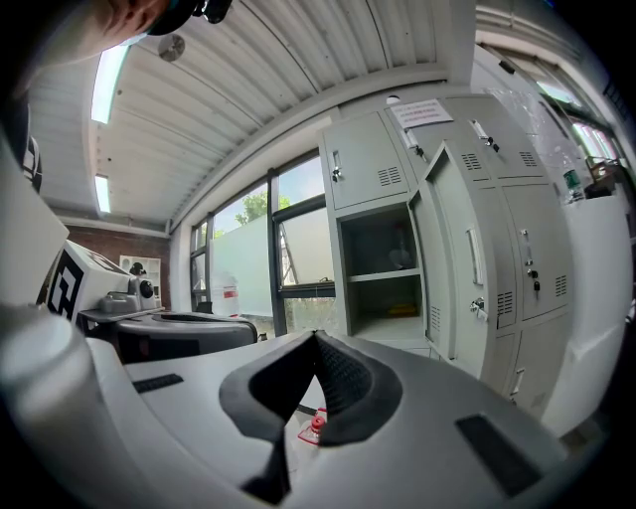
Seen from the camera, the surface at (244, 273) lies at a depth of 1.92 metres.
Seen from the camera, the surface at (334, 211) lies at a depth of 0.52 metres.
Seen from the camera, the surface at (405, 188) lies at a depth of 0.41 metres.
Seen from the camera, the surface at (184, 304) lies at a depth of 2.49 metres.
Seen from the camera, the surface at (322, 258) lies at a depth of 1.46 metres.
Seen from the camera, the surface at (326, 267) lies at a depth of 1.44 metres.
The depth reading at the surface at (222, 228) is 2.30 metres.
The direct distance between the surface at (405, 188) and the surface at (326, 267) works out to 1.09 metres.
